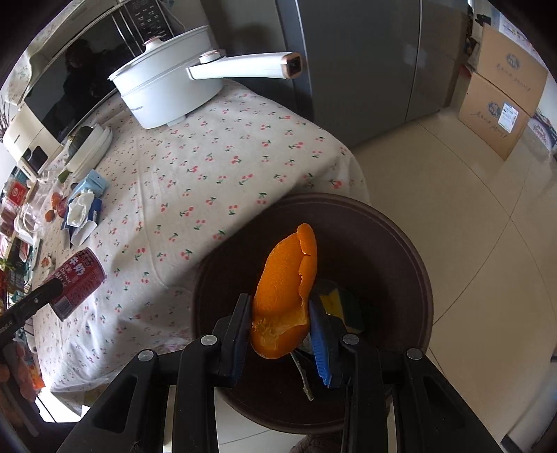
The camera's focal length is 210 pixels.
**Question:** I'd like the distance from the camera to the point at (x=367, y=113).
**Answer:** It's about 0.474 metres away.

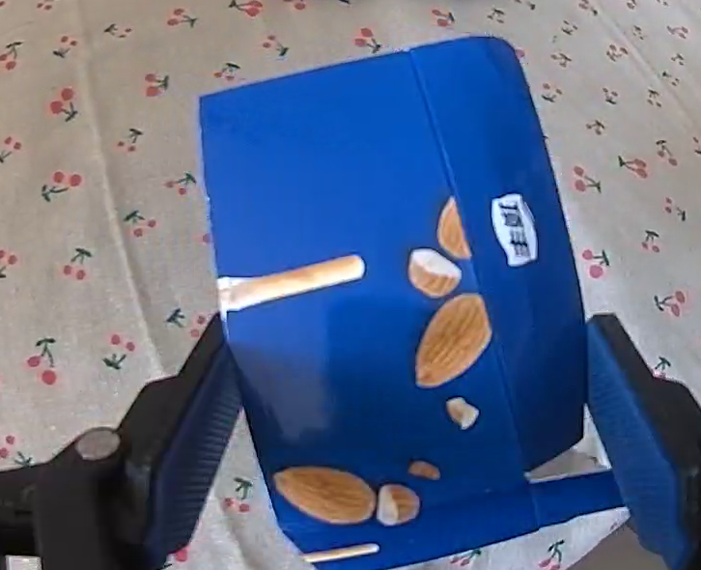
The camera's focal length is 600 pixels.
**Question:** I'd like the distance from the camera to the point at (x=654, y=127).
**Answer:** It's about 0.286 metres away.

